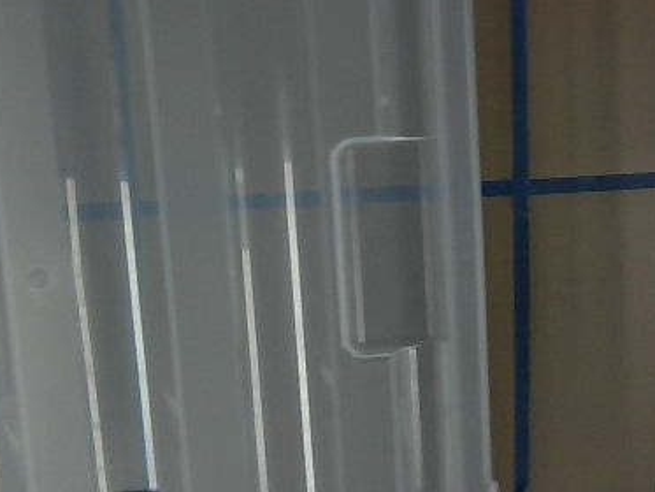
In this image, the depth of the spot at pixel (327, 141) is roughly 49.1 cm.
Looking through the camera, the spot at pixel (504, 299) is about 51.4 cm away.
From the spot at pixel (571, 403) to the spot at pixel (83, 79) it is 36.4 cm.
distance from the spot at pixel (631, 390) to the spot at pixel (43, 14) is roughly 43.1 cm
Measured from the camera, the spot at pixel (631, 390) is 52.9 cm away.
The camera sees the spot at pixel (99, 115) at a depth of 48.1 cm.
The straight-line distance between the spot at pixel (327, 141) and the spot at pixel (99, 115) is 13.6 cm.
The z-distance from the camera to the spot at pixel (83, 79) is 47.7 cm.
